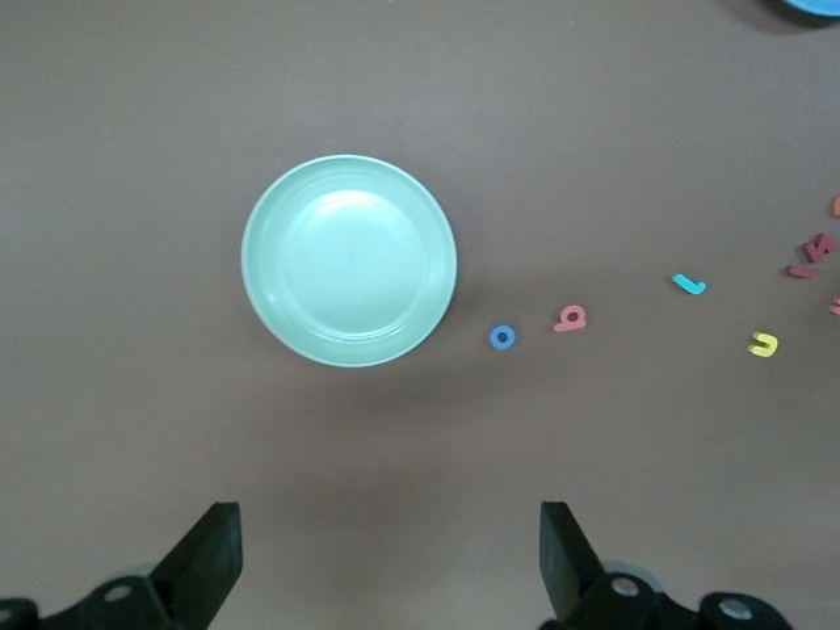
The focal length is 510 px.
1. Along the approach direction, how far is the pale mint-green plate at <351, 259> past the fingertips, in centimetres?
Approximately 33.5 cm.
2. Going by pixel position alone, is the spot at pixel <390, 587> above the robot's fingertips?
No.
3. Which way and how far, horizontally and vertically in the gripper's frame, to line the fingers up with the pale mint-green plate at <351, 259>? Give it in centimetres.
Left by 6.0 cm; up by 9.2 cm.
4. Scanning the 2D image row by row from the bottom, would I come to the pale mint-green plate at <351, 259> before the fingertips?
No.
